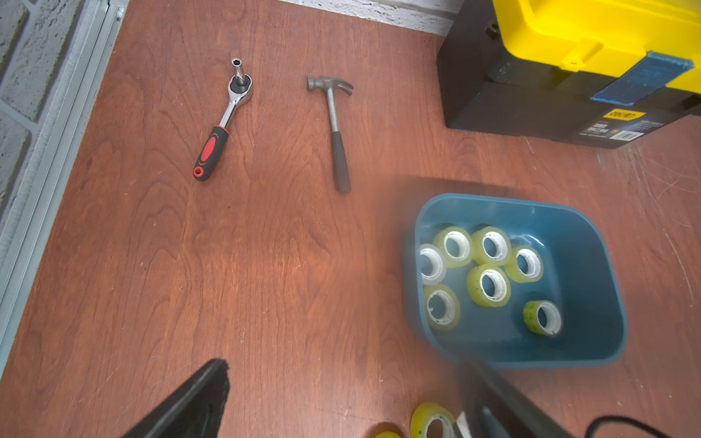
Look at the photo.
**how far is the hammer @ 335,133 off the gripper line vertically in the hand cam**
4.1 centimeters up.

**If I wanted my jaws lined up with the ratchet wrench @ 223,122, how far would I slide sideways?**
15.3 centimeters left.

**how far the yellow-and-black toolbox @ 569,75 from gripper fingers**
Roughly 36.8 centimeters.

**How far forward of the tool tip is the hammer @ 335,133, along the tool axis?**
Roughly 28.8 centimeters.

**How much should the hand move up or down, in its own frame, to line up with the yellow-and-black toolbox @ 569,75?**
10.4 centimeters up.

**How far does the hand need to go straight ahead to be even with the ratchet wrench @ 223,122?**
Roughly 26.8 centimeters.

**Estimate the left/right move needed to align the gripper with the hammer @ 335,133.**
1.3 centimeters left.

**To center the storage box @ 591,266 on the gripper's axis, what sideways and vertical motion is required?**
30.3 centimeters right; 9.0 centimeters down.

